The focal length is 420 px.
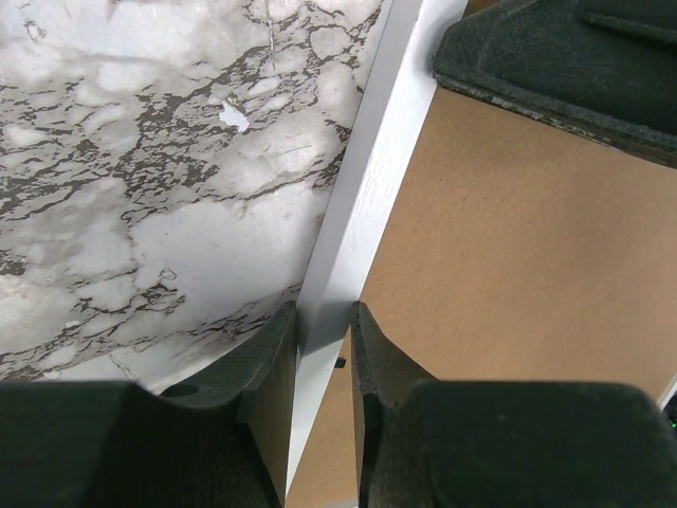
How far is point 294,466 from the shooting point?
16.9 centimetres

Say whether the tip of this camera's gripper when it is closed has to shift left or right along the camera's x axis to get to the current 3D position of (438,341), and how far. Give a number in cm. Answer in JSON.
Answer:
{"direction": "right", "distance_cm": 5.1}

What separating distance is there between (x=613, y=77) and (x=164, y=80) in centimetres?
11.3

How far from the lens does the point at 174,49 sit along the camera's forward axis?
10.1cm

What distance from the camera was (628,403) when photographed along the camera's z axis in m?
0.032

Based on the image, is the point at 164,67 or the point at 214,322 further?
the point at 214,322

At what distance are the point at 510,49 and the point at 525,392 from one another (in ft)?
0.341

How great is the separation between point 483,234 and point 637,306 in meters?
0.188

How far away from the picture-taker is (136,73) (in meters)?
0.100

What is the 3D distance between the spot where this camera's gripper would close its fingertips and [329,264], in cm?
2.1

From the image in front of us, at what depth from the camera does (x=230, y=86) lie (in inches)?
4.37

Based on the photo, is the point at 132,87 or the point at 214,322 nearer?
the point at 132,87

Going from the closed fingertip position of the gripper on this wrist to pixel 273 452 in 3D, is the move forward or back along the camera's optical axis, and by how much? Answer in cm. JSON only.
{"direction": "back", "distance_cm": 5.5}

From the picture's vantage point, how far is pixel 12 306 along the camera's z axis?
0.354 feet

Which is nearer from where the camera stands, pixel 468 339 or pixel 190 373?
pixel 190 373

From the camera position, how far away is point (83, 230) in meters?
0.109

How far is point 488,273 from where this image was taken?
18.6 centimetres

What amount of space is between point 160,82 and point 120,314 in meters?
0.067

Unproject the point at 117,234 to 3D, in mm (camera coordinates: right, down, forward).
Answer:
(-62, -7, 113)

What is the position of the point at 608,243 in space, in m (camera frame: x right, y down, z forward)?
(0.148, -0.008, 0.228)

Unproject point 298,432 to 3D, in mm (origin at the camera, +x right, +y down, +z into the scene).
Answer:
(-17, 68, 162)

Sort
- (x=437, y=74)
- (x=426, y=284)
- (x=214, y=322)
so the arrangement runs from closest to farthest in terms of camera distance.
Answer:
(x=437, y=74), (x=214, y=322), (x=426, y=284)

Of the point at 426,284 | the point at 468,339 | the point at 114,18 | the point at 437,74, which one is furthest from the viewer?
the point at 468,339

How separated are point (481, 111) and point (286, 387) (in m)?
0.113

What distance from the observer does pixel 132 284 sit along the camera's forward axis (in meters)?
0.121

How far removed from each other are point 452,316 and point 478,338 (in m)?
0.029

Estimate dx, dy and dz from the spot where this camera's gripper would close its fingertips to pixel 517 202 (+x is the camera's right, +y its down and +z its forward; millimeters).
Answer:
(81, -43, 26)
